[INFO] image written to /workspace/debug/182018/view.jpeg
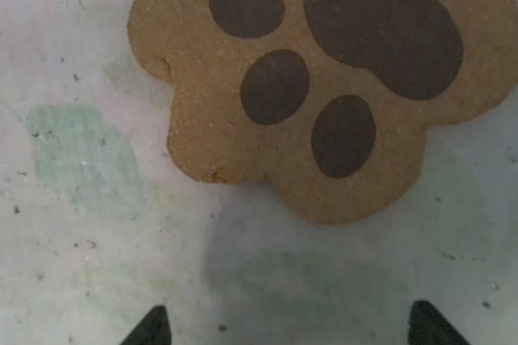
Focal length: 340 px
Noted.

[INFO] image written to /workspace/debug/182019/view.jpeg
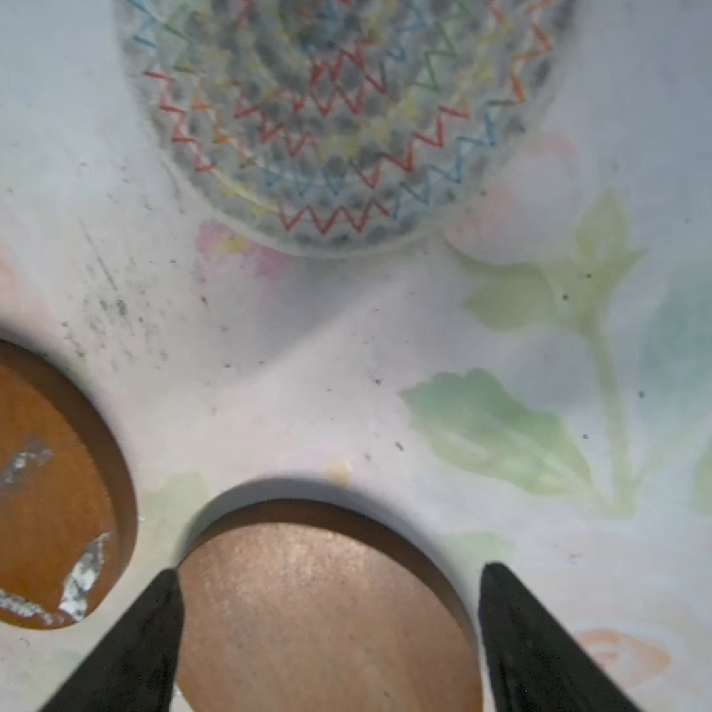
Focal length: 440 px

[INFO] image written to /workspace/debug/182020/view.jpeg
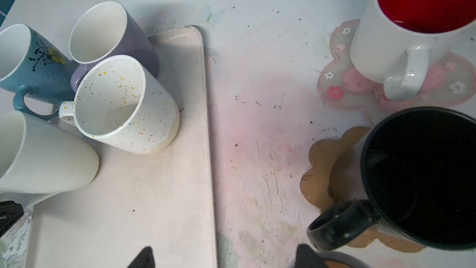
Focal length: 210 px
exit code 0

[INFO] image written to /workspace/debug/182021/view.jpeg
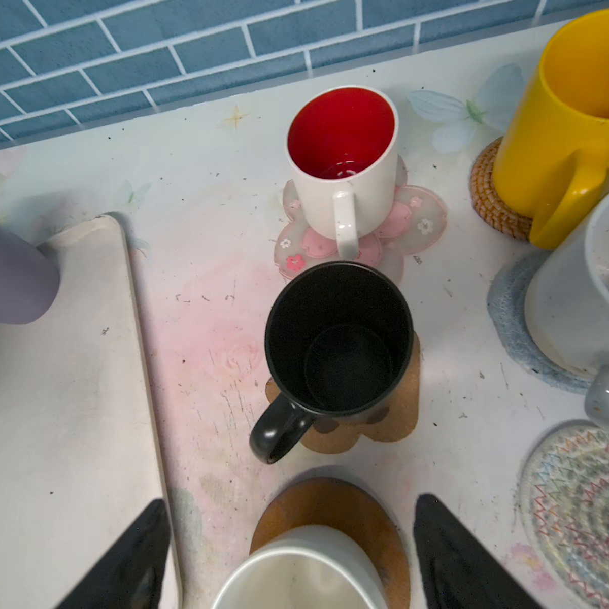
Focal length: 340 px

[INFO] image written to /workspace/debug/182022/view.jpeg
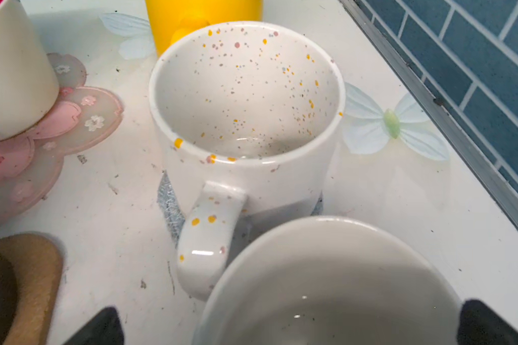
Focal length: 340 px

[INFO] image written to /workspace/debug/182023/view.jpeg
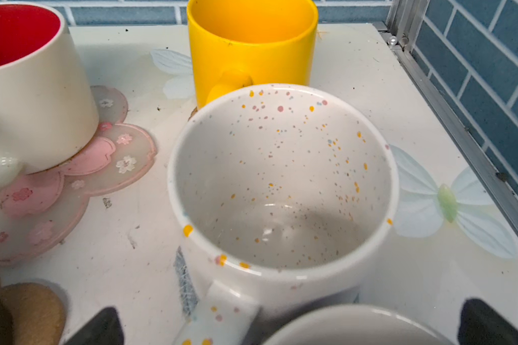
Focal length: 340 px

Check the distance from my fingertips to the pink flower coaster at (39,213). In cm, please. 20.0 centimetres.
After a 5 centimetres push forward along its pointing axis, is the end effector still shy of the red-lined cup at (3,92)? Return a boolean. True
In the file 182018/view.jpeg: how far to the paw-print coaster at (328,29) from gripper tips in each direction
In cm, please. Right 1.5 centimetres, up 6.3 centimetres, forward 5.4 centimetres.
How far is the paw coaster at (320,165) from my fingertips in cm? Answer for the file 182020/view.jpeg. 18.9 centimetres.
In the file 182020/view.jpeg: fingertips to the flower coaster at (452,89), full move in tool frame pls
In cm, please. Right 25.1 centimetres, up 2.4 centimetres, forward 16.6 centimetres.
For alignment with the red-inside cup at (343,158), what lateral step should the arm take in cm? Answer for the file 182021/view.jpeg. Right 5.2 centimetres.
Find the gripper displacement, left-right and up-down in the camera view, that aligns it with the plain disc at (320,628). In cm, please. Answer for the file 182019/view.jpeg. Left 0.1 centimetres, down 5.3 centimetres.
